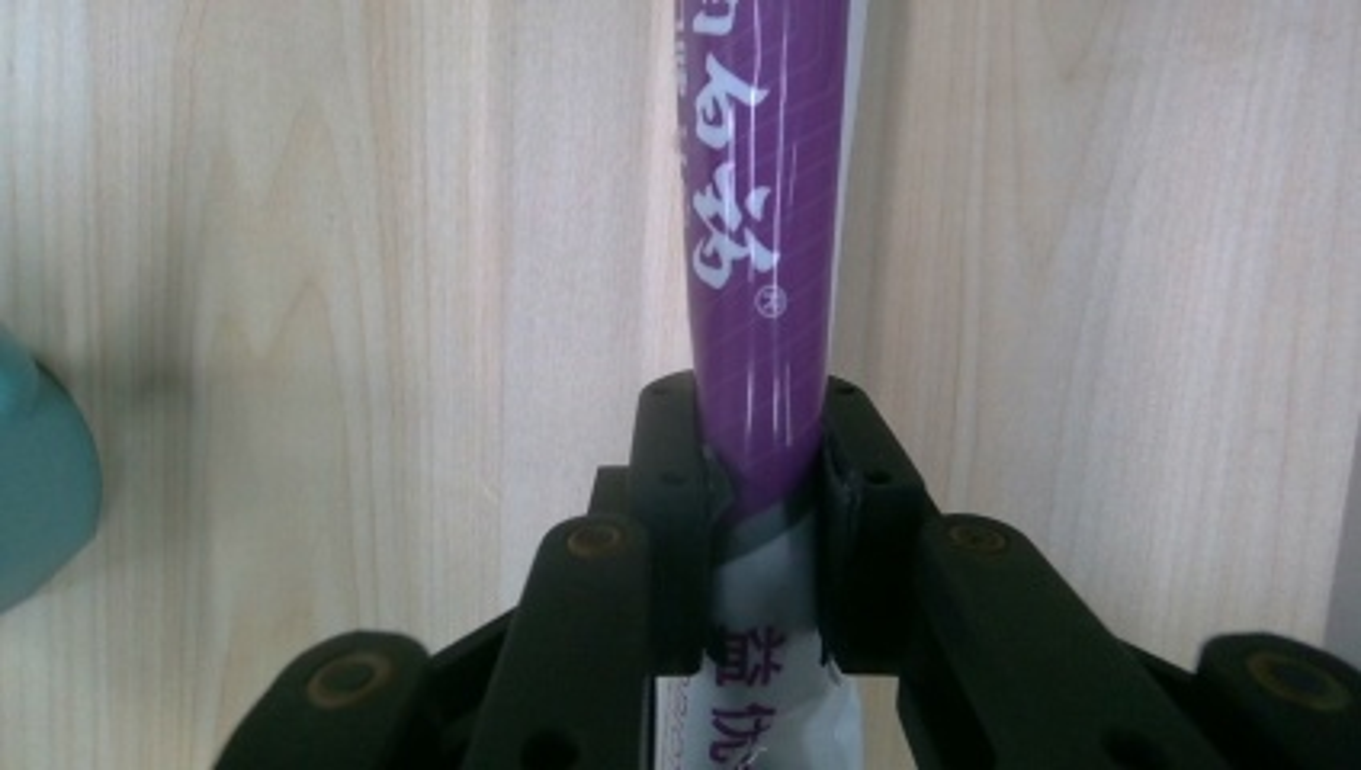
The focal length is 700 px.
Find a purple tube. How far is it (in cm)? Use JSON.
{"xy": [762, 46], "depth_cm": 7.0}
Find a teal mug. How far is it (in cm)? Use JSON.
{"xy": [49, 460], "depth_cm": 15.9}
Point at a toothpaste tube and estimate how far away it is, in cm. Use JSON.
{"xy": [762, 713], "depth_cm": 8.7}
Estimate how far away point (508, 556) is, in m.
0.169
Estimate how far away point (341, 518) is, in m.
0.171
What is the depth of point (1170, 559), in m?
0.157
